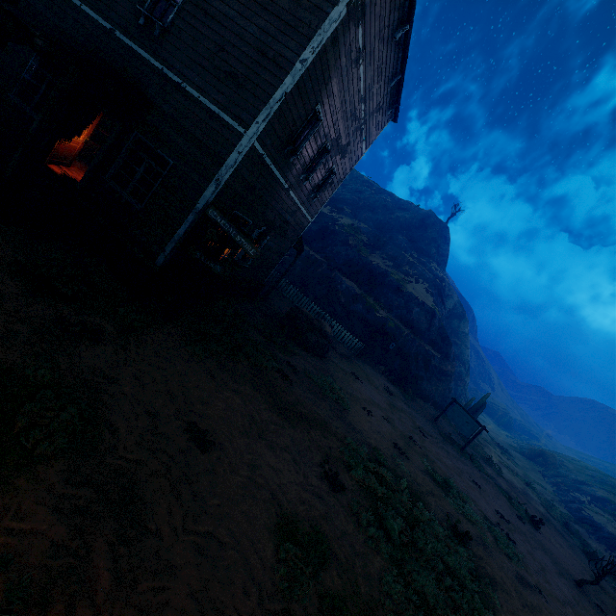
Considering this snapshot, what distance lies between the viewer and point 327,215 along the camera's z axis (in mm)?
37000

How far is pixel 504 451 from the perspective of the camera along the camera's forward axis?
37.7 meters

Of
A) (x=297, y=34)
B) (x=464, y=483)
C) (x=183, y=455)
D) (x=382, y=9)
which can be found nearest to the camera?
(x=183, y=455)

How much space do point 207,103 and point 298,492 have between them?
9216 millimetres

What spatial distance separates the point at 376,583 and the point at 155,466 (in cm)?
452

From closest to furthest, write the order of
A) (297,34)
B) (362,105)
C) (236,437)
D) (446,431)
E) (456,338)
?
(236,437)
(297,34)
(362,105)
(446,431)
(456,338)

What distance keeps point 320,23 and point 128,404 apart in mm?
8989

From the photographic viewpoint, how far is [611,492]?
3688 cm

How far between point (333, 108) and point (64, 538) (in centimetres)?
1127

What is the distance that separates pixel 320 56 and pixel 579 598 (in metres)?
20.7

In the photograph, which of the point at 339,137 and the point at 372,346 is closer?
the point at 339,137

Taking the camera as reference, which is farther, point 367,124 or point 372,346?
point 372,346

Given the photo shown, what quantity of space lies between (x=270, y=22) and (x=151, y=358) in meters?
8.20

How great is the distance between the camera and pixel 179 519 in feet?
13.5

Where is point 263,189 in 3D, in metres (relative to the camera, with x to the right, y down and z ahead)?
(-1.39, -3.69, 9.56)

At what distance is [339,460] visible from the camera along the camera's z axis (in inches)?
326

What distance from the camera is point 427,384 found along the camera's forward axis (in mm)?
26484

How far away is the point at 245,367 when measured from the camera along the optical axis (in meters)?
8.93

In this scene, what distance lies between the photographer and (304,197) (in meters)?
12.6

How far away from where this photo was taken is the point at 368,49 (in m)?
8.95

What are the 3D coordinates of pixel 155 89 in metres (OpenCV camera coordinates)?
(-3.92, -5.60, 7.92)

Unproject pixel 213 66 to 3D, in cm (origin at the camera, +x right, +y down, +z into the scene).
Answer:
(-234, -596, 761)

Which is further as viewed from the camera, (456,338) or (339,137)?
(456,338)
